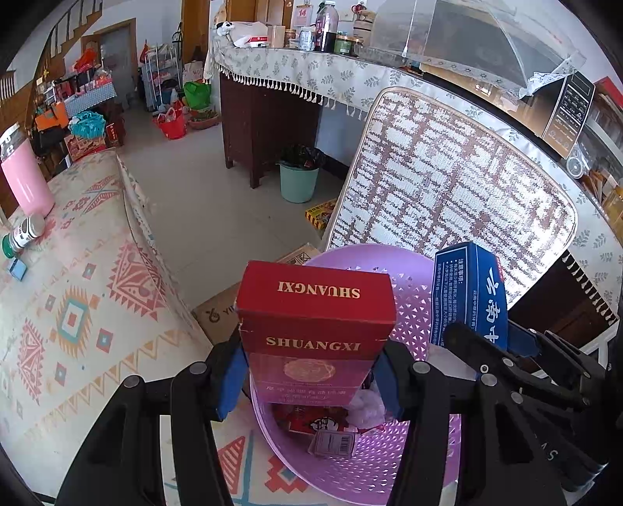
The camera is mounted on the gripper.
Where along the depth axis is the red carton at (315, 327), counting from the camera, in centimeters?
7.7 cm
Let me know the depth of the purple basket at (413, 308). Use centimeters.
24.5 cm
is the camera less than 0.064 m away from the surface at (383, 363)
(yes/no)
no
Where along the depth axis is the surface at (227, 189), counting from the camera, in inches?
56.8 in
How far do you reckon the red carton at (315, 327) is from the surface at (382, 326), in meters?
0.023 m
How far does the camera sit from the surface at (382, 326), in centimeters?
7.6 cm
